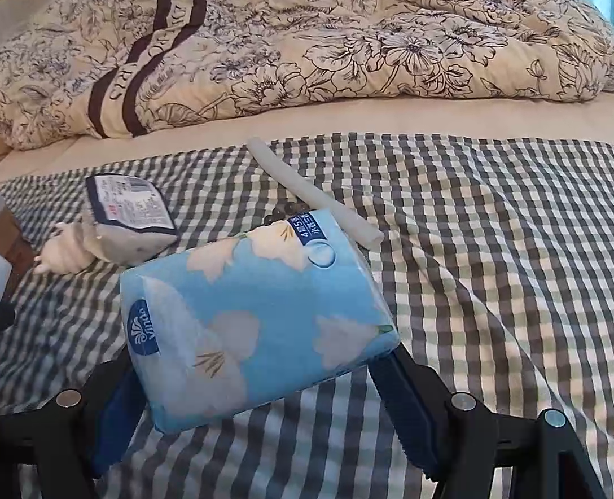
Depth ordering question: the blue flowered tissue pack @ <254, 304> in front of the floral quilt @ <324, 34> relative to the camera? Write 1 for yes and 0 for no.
1
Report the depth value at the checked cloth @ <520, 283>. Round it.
21 centimeters.
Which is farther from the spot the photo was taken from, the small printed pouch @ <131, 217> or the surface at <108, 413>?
The small printed pouch @ <131, 217>.
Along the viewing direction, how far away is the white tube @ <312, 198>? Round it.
31 centimeters.
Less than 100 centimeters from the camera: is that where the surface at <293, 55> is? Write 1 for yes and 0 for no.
1
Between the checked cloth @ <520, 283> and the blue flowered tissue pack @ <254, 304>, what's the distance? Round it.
21 centimeters.
